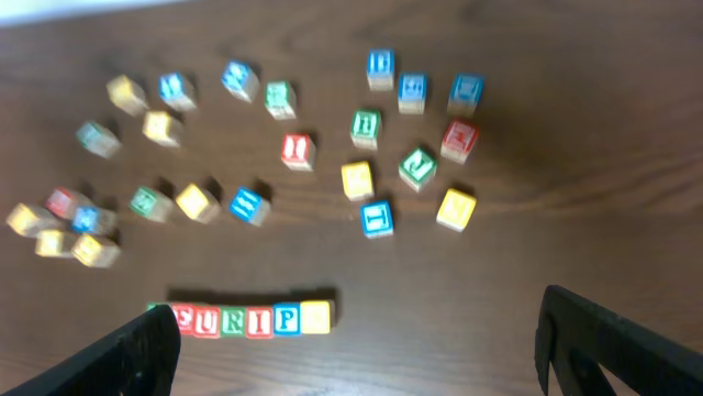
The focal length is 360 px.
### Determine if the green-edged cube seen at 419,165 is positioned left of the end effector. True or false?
False.

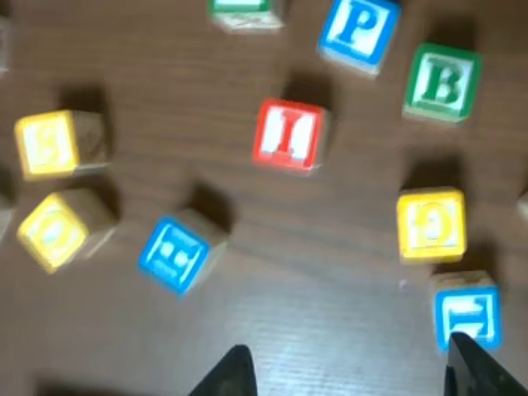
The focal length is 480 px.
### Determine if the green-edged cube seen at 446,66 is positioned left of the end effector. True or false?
False.

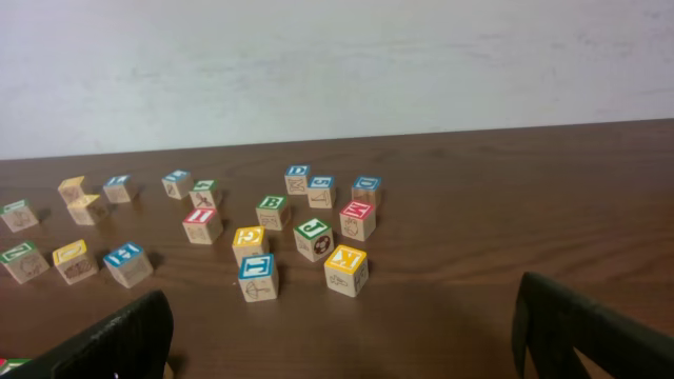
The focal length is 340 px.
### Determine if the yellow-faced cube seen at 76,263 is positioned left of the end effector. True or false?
True.

